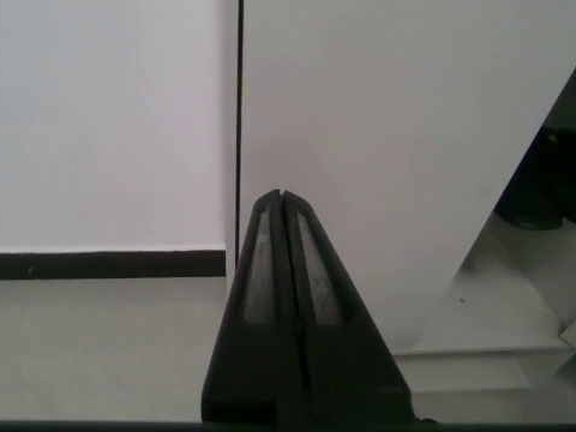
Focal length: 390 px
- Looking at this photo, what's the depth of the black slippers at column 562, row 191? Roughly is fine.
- About 22 inches
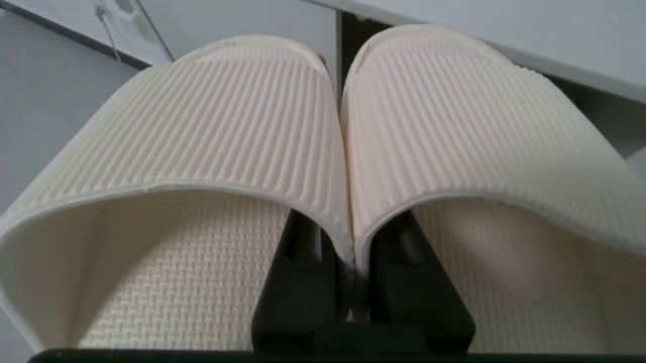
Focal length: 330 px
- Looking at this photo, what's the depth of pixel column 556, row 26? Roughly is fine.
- About 11 inches
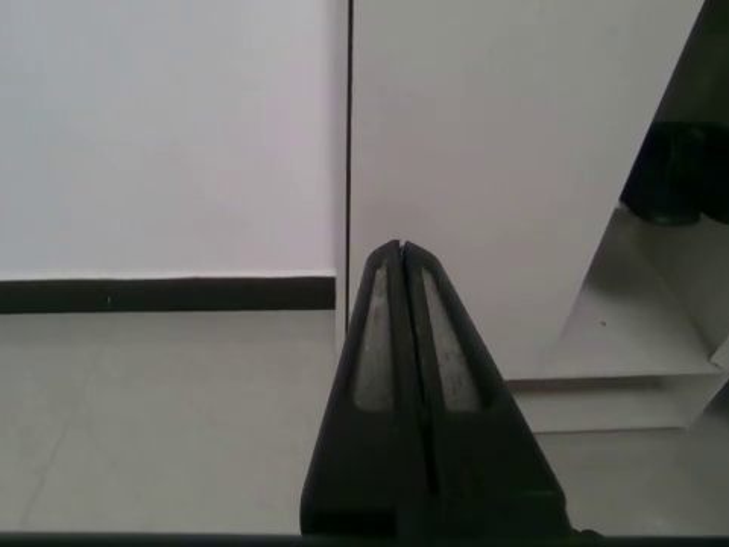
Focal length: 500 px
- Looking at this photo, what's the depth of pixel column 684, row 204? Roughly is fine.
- About 23 inches
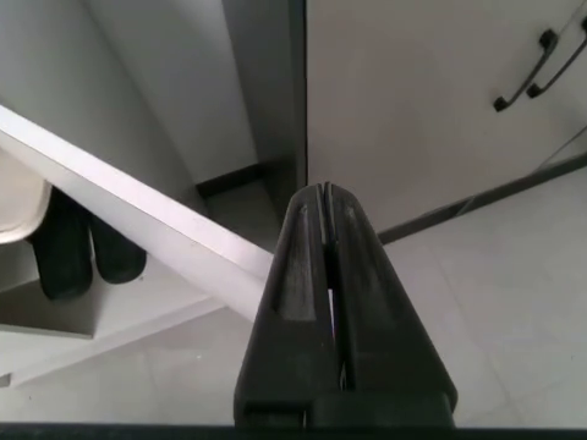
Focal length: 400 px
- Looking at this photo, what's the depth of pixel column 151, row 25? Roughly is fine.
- About 22 inches
